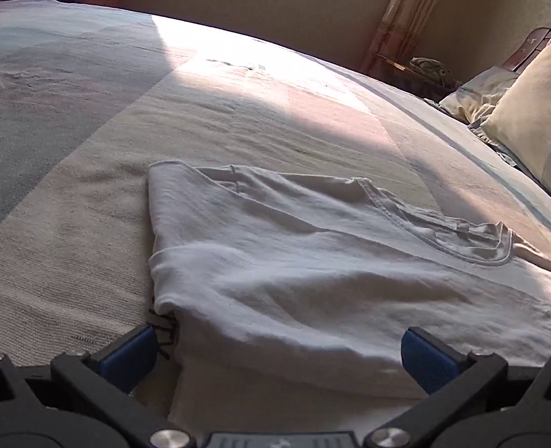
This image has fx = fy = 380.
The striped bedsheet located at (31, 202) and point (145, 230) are 0.08 metres apart.
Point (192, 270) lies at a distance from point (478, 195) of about 0.47 metres.
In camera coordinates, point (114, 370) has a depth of 0.10 metres.
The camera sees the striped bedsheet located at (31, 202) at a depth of 0.19 metres.
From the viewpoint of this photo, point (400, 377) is 0.17 metres away.
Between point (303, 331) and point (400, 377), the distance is 0.06 metres.
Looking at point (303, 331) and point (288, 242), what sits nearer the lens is point (303, 331).
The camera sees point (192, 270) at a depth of 0.18 metres.
